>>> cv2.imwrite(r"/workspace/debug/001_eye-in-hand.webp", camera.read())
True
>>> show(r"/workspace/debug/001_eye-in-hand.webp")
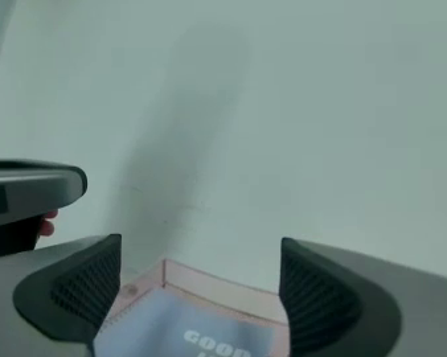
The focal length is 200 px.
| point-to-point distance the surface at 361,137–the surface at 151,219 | 51.4 centimeters |
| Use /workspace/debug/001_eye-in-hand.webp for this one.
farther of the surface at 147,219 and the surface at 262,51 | the surface at 147,219 |
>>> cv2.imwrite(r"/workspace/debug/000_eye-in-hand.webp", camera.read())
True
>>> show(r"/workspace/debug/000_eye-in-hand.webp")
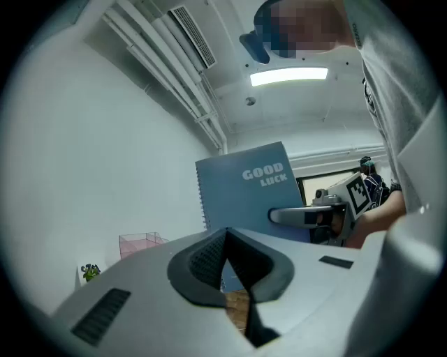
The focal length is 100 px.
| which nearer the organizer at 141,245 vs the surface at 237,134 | the organizer at 141,245 |
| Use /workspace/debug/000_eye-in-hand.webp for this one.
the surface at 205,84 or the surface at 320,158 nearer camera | the surface at 205,84 |
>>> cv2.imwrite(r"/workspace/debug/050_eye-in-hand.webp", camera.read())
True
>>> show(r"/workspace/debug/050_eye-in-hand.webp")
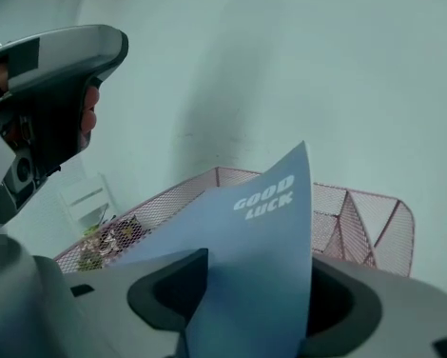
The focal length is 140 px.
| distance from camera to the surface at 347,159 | 26.2 centimeters |
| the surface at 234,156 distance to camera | 41.7 centimeters |
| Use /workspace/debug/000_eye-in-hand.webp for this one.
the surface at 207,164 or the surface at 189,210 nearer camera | the surface at 207,164 |
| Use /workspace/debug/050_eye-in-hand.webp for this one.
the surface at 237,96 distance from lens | 35.2 centimeters |
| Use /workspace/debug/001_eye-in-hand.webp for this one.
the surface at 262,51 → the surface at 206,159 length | 26.6 centimeters |
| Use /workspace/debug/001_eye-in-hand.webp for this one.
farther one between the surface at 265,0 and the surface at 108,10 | the surface at 108,10 |
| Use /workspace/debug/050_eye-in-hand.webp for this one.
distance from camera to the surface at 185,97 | 43.4 centimeters |
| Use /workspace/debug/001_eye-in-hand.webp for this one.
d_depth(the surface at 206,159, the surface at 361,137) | 10.1 centimeters |
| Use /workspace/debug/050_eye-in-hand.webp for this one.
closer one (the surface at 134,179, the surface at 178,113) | the surface at 178,113 |
